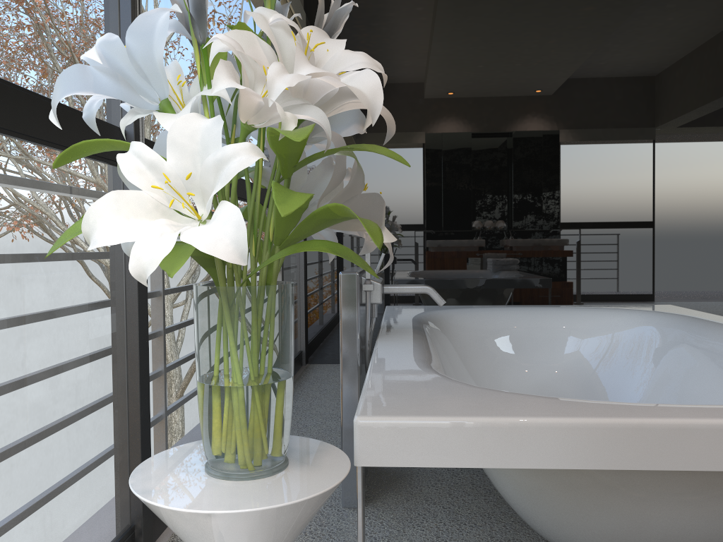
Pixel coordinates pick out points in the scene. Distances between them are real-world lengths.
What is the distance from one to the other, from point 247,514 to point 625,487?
2.78ft

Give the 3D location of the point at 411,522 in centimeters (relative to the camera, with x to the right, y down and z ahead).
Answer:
(14, 74, 179)

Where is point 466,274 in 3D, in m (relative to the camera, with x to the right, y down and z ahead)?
(0.69, 0.06, 4.13)

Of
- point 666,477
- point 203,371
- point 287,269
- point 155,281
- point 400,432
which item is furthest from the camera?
point 287,269

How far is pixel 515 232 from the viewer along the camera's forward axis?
410cm

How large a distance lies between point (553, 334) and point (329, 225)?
2118 millimetres

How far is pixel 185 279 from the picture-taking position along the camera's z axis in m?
10.0

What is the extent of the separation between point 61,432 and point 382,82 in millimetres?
2985

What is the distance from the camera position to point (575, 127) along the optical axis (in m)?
4.05

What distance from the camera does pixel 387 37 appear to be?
4.12 m

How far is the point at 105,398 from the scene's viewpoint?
10.2ft

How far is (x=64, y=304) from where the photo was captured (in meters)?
2.06

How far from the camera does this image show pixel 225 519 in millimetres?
753

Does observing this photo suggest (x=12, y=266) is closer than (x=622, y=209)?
Yes

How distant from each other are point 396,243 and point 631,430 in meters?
3.17

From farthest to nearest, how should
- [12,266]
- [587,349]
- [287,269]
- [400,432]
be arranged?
[287,269] → [587,349] → [12,266] → [400,432]

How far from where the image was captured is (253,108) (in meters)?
0.74

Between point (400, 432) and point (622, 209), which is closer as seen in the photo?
point (400, 432)

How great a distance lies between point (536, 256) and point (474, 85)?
119 centimetres

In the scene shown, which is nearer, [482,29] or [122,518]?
[122,518]

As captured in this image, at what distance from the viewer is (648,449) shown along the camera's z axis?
102 cm

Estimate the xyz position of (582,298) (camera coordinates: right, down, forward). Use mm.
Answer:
(1443, 218, 4083)

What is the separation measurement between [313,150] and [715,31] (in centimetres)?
268
